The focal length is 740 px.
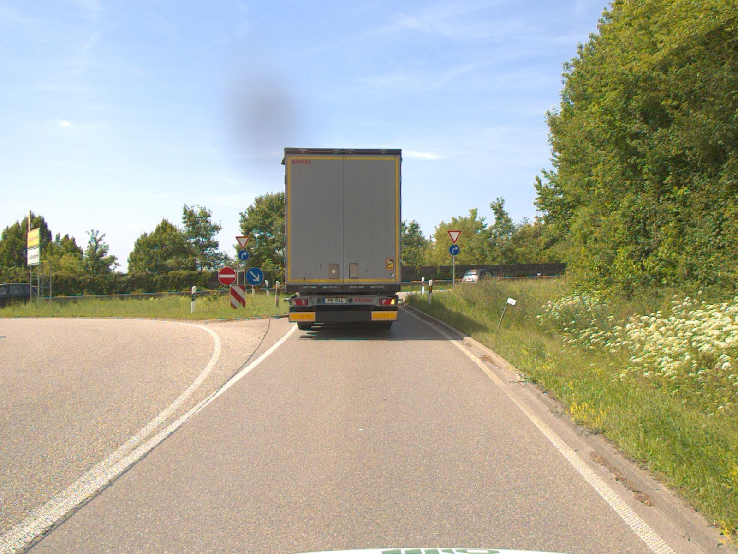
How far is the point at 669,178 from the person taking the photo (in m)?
18.3

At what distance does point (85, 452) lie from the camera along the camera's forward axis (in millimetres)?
6492

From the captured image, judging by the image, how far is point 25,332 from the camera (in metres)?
22.2

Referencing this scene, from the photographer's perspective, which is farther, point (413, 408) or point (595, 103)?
point (595, 103)

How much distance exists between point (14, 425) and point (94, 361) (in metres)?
5.68

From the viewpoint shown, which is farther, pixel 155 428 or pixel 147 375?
pixel 147 375

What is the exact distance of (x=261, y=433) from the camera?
23.4ft

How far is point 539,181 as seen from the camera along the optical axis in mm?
42928

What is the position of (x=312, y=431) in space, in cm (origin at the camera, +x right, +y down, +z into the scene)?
(-55, 141, 721)

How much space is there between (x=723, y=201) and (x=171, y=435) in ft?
37.8

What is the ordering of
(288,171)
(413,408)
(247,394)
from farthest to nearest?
(288,171) → (247,394) → (413,408)

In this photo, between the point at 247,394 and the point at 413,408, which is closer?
the point at 413,408

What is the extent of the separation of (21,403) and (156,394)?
151 cm

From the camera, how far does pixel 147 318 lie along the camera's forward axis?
27120 mm

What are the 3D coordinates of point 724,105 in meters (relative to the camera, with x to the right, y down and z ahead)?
(6.81, -3.14, 13.96)

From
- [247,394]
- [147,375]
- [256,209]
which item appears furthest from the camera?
[256,209]

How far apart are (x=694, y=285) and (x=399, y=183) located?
637 cm

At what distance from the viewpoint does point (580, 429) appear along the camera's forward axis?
7.12 meters

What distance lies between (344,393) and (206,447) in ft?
10.1

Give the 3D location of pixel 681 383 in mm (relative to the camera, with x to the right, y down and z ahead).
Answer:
(4137, 1340, 9682)

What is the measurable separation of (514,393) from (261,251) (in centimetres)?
6105

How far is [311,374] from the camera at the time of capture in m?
11.0

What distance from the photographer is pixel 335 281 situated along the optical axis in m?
16.0
